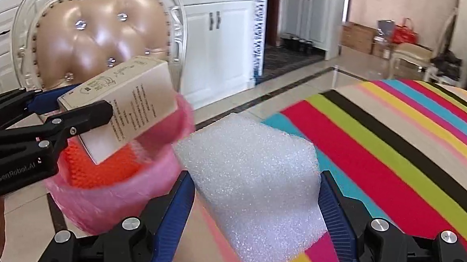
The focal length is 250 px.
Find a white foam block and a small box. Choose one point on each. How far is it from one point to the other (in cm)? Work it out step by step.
White foam block: at (257, 175), depth ≈ 11.0 cm
Small box: at (357, 38), depth ≈ 365.7 cm
Difference across the image ≈ 208.8 cm
Depth difference = 365.7 - 11.0 = 354.7 cm
Total distance = √(difference across the image² + depth difference²) = √(208.8² + 354.7²) = 411.6 cm
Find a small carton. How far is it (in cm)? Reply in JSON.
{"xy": [138, 90], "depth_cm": 18.8}
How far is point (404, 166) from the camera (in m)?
0.303
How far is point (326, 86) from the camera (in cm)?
241.6
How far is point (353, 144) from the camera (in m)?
0.346
